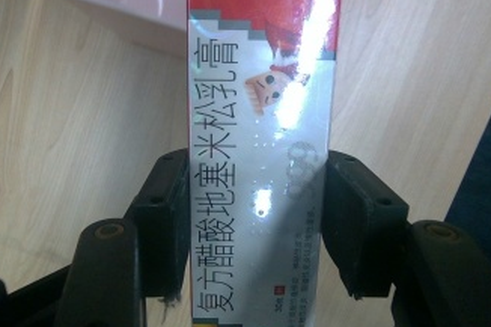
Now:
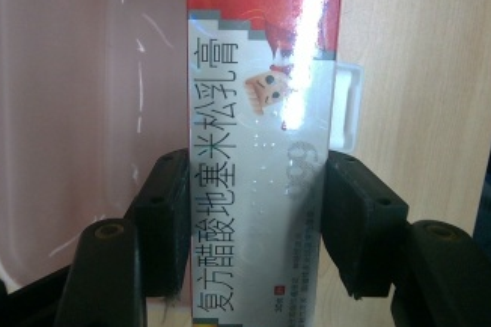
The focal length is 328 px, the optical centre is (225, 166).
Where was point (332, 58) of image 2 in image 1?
moved
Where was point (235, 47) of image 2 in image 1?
moved
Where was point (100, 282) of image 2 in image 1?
on the gripper
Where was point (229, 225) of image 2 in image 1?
moved
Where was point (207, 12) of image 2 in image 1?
moved
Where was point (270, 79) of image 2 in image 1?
moved
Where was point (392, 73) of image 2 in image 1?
out of view
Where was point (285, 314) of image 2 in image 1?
moved
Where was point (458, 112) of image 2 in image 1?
out of view
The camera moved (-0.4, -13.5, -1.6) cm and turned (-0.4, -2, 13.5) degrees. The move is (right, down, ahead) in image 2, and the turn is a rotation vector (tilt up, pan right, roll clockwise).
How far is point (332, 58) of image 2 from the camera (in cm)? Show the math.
In image 1: it moved, so can't triangulate
Depth by eye ≈ 8.6 cm
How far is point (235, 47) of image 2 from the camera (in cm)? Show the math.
In image 1: it moved, so can't triangulate
Depth by eye ≈ 8.5 cm
